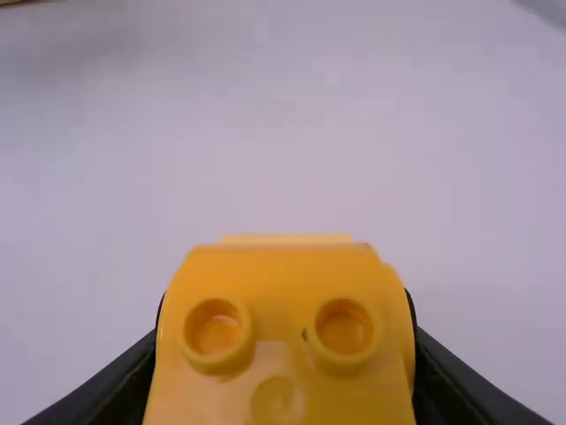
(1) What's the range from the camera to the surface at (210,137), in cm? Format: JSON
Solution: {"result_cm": 21.8}
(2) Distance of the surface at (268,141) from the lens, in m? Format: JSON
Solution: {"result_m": 0.215}
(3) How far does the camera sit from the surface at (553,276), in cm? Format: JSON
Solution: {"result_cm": 16.1}
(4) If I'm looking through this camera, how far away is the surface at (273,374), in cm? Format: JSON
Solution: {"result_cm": 6.5}
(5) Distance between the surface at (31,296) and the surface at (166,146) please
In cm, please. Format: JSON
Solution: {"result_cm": 10.7}
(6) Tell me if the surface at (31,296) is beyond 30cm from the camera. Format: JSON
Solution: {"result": false}
